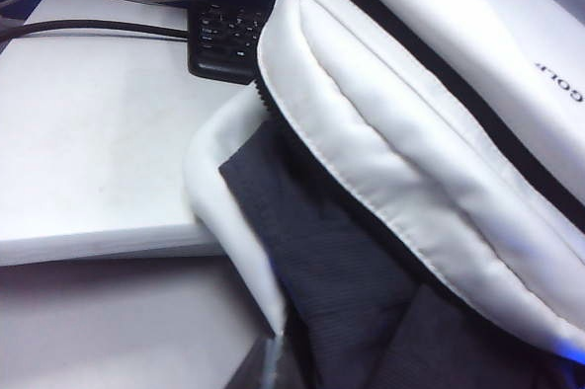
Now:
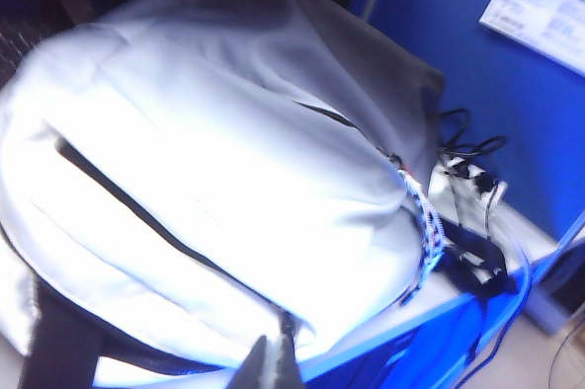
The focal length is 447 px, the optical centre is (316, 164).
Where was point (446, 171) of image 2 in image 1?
out of view
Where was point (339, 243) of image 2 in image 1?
out of view
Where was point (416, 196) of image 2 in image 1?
out of view
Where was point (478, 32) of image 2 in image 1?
out of view
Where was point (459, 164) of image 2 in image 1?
out of view
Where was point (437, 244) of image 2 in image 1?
out of view
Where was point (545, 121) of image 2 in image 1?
out of view
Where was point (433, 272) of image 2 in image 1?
out of view
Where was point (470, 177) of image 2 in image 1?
out of view
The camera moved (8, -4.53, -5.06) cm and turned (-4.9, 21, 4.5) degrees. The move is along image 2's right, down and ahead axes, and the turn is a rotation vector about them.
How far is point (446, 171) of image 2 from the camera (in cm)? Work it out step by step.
In image 1: out of view, so can't triangulate
Estimated depth: about 74.2 cm
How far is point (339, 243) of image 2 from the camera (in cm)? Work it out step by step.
In image 1: out of view, so can't triangulate
Estimated depth: about 36.3 cm
